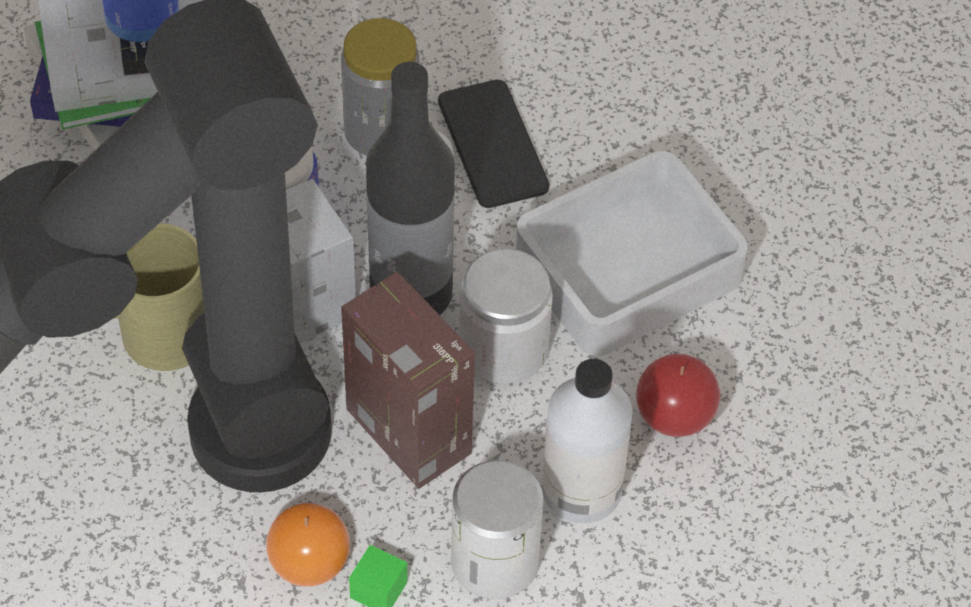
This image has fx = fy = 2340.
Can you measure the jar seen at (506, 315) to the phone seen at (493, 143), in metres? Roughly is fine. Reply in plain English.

The distance is about 0.3 m.

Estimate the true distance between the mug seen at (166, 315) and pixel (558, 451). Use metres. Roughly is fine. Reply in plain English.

Best guess: 0.4 m.

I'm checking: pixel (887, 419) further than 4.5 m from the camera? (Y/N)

N

